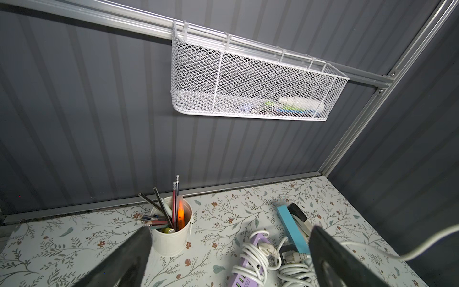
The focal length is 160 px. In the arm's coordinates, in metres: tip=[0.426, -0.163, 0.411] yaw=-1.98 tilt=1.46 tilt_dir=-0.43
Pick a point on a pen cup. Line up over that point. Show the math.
Pen cup: at (169, 243)
Going straight down, the gripper lands: below the picture
Gap right in the picture ~ -0.077 m
Gap up in the picture ~ 0.141 m
Picture right, in the arm's axes = (cos(yaw), sin(yaw)) = (cos(-1.98), sin(-1.98)) = (-0.398, -0.917)
Picture up, in the arm's axes = (-sin(yaw), cos(yaw)) = (0.917, -0.398)
Move = gap right * picture right + gap up * picture up = -0.077 * (-0.398, -0.917) + 0.141 * (0.917, -0.398) = (0.160, 0.014) m
Target = tip + move = (0.426, -0.163) + (0.160, 0.014) = (0.586, -0.149) m
Length of the move = sqrt(0.160**2 + 0.014**2) = 0.161 m
Already lined up (within 0.02 m)? 0.161 >= 0.02, so no
